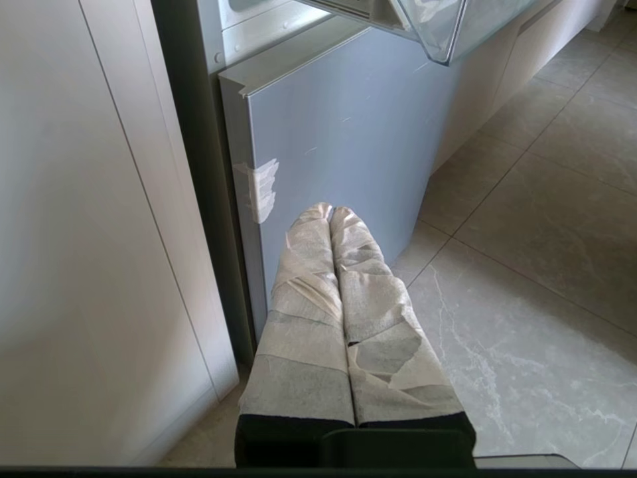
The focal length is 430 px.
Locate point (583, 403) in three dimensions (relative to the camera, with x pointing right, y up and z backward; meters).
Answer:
(0.642, -0.402, -1.098)

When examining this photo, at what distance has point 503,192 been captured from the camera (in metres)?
1.606

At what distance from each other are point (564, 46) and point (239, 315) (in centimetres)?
231.6

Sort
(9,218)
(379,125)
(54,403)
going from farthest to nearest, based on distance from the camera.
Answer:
(379,125) → (54,403) → (9,218)

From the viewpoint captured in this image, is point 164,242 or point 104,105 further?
point 164,242

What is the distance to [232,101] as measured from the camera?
0.480 metres

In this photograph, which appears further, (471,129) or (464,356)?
(471,129)

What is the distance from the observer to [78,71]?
378mm

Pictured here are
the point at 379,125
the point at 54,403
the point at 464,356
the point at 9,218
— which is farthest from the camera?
the point at 464,356

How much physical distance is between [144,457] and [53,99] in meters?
0.767

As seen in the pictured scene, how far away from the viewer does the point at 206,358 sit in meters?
0.868

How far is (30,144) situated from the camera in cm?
37.7

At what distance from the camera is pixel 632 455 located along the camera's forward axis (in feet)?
3.365

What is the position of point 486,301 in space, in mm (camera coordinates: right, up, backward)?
(477, -178, -1285)

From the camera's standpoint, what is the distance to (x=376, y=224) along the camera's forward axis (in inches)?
39.72

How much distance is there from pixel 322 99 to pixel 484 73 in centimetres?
101.3

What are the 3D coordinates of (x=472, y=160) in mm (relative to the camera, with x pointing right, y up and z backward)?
(584, 301, -1713)

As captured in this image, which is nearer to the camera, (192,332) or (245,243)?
(245,243)

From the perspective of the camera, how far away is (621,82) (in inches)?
85.30

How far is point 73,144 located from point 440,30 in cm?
35.2

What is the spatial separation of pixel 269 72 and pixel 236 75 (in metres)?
0.037

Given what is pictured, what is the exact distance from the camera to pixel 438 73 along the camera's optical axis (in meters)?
0.854

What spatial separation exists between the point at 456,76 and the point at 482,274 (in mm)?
636
